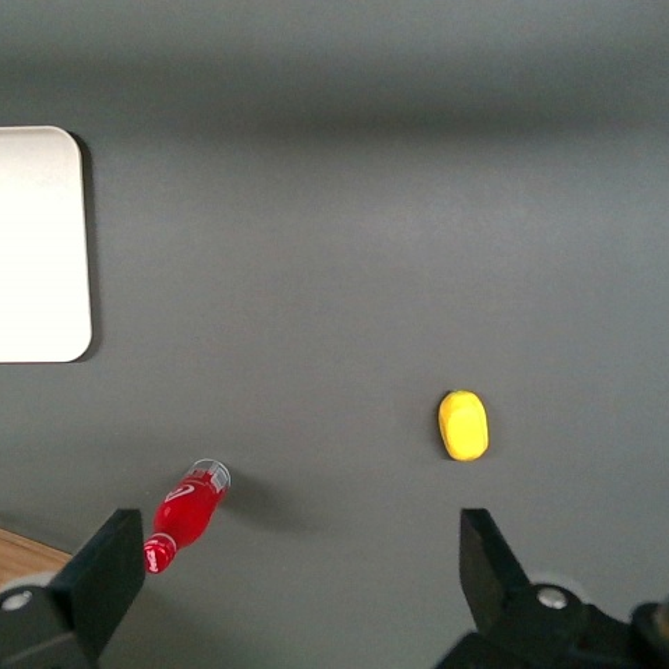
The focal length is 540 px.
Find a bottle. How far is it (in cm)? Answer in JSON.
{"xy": [187, 507], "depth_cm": 52.9}
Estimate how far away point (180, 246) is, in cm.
61.6
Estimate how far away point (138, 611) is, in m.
0.67
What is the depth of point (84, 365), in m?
0.63
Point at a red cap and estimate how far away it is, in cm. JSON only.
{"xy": [159, 550], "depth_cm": 46.3}
